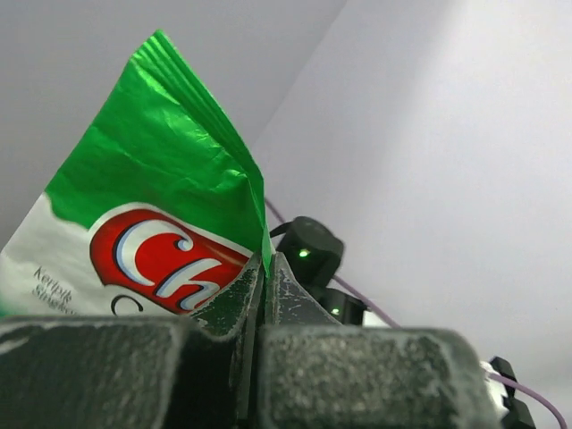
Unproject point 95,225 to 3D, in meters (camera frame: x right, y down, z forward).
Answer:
(-0.080, 0.004, 0.146)

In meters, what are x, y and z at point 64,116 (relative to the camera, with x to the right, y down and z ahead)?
(-0.299, -0.136, 0.469)

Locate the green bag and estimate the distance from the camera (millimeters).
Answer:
[152,214], 144 millimeters

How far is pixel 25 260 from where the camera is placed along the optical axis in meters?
0.152

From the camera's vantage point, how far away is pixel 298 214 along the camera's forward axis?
34.63 inches

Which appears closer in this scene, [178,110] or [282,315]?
[282,315]

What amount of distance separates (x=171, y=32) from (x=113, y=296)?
45.6 centimetres

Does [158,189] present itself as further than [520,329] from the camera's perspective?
No

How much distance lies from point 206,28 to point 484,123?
51.8 cm

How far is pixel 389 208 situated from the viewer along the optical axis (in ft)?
2.516

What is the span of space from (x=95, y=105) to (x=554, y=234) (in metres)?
0.794

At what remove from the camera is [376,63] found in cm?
71.7

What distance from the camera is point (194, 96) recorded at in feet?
0.407

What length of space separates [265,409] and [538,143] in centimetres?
75.2

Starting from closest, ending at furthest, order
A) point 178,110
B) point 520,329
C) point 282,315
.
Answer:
1. point 282,315
2. point 178,110
3. point 520,329

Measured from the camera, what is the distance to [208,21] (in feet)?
1.698

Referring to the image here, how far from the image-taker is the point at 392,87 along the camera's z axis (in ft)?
2.333

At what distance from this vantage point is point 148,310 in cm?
15.5
